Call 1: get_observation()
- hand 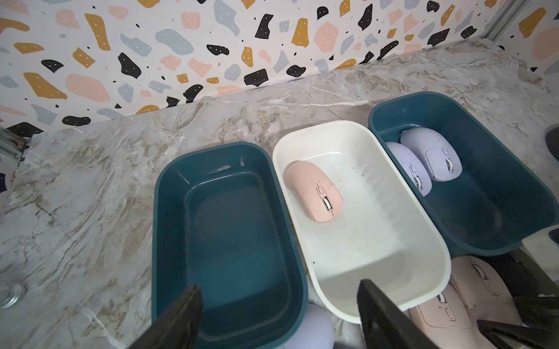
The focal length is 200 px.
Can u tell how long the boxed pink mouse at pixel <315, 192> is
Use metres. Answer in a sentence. The true length of the boxed pink mouse at pixel <315, 192>, not its pixel size, is 0.106 meters.
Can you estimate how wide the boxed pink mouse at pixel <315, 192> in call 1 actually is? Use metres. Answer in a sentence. Edge to edge, the boxed pink mouse at pixel <315, 192> in call 1 spans 0.058 meters.
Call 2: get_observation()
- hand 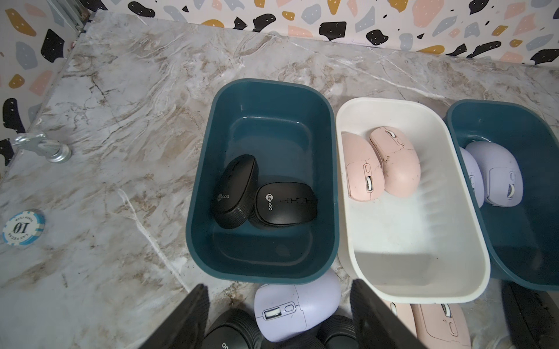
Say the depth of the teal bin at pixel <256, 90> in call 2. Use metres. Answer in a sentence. By my estimate, the teal bin at pixel <256, 90> in call 2 is 0.283 meters from the camera.
